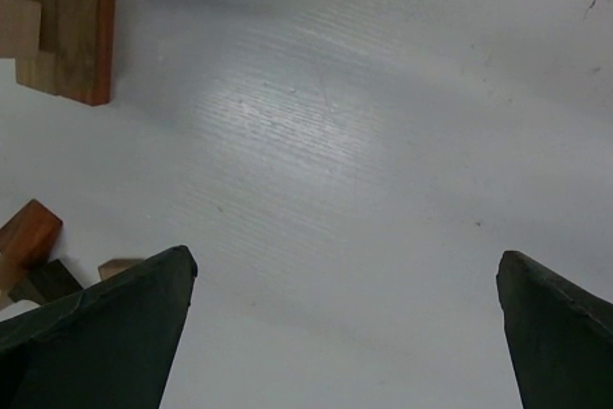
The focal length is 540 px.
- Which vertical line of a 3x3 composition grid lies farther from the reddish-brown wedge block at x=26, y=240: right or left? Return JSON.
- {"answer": "right"}
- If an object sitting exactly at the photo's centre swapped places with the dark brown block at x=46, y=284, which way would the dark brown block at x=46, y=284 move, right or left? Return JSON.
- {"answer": "right"}
